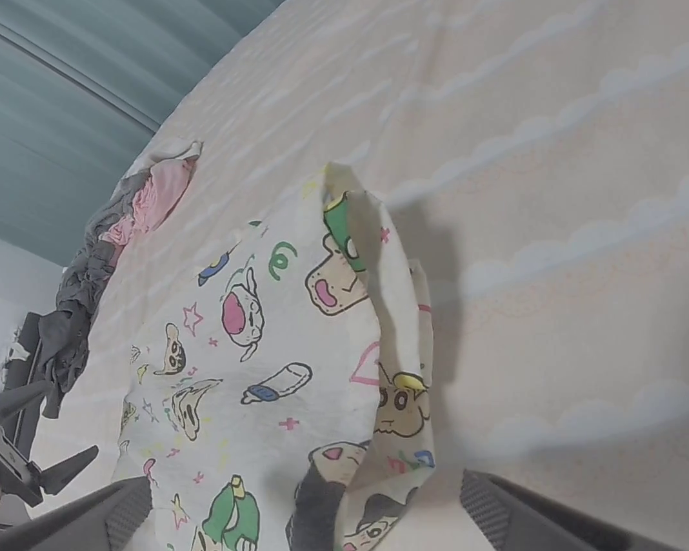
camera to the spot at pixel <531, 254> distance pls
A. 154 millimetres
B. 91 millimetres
A. 154 millimetres
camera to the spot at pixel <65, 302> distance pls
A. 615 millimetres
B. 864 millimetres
A. 615 millimetres
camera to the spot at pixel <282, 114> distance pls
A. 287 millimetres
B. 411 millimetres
B. 411 millimetres
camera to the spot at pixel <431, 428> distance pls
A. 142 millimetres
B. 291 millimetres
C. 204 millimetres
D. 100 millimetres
A. 142 millimetres
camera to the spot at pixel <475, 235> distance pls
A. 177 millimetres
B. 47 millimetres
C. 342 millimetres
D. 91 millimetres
A. 177 millimetres
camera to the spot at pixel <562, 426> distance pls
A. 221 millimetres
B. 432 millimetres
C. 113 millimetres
C. 113 millimetres
